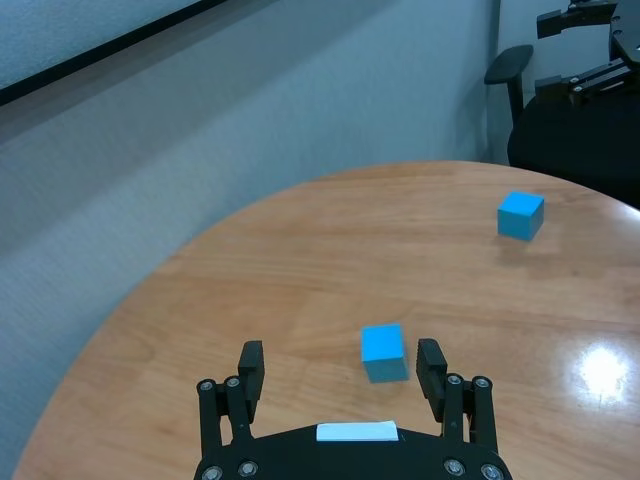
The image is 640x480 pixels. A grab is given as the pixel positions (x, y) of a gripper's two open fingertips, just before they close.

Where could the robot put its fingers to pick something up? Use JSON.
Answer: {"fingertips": [[487, 221], [548, 236]]}

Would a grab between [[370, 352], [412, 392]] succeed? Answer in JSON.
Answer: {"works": false, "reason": "finger_hits_object"}

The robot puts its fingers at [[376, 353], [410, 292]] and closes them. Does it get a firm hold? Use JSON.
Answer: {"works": false, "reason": "finger_hits_object"}

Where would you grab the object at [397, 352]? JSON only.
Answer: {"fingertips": [[354, 362], [422, 356]]}

